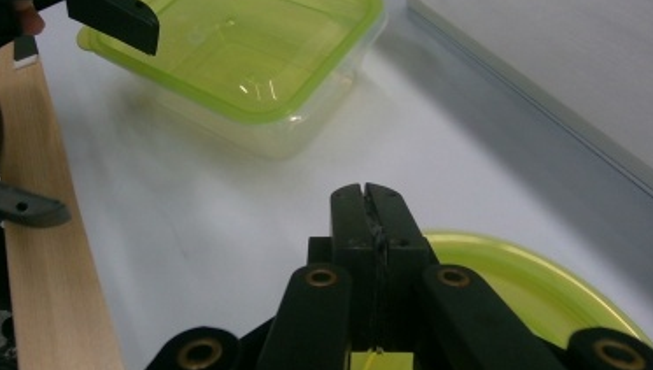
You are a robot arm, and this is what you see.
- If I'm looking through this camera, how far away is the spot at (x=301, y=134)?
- 0.226 metres
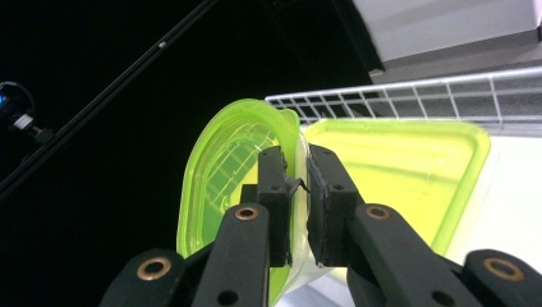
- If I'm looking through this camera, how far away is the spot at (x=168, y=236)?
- 1.220 metres
